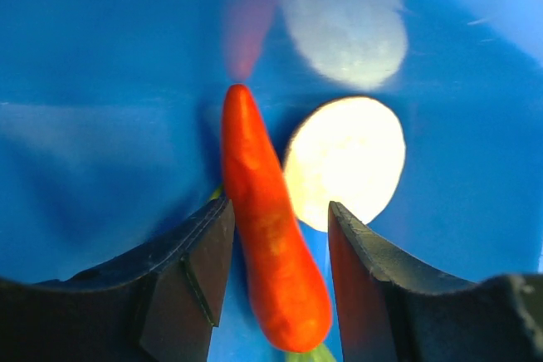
My fingers vs the carrot at (289, 297): how far apart, left to right? (in meters) Number only. Positive means right.

0.005

